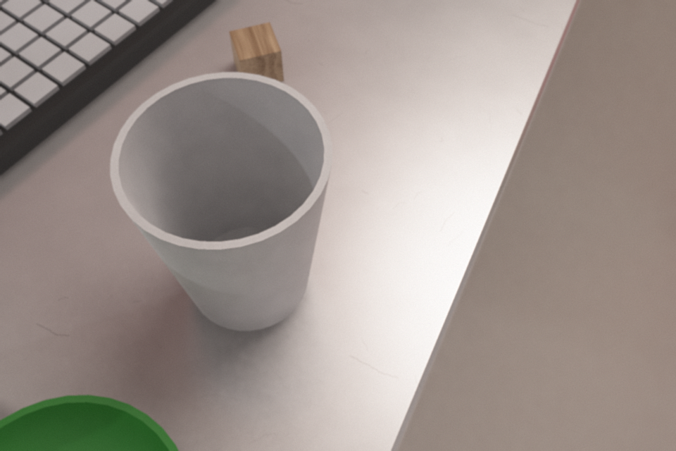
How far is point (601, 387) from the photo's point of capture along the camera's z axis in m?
1.278

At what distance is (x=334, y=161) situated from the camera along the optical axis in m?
0.376

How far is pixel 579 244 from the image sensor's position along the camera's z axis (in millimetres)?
1433

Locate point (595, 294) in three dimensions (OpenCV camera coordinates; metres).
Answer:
(0.494, 0.132, 1.375)

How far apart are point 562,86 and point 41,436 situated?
156.3cm

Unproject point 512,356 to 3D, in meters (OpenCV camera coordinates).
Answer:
(0.319, 0.240, 1.308)

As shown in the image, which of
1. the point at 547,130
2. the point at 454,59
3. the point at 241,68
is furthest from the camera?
the point at 547,130

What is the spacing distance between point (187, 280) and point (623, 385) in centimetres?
118.2

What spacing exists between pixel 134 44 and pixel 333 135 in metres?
0.125

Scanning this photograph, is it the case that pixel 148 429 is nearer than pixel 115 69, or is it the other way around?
pixel 148 429

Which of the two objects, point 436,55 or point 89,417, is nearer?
point 89,417

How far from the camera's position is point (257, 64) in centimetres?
38.9

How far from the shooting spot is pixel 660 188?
4.939 feet

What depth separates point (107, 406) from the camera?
0.284 meters

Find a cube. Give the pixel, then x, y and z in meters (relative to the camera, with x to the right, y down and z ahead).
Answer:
(257, 51), at (-0.043, -0.093, 0.386)

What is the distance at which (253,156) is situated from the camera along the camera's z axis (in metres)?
0.312

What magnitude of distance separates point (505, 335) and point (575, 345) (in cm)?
12.8

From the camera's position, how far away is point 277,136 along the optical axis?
0.297m
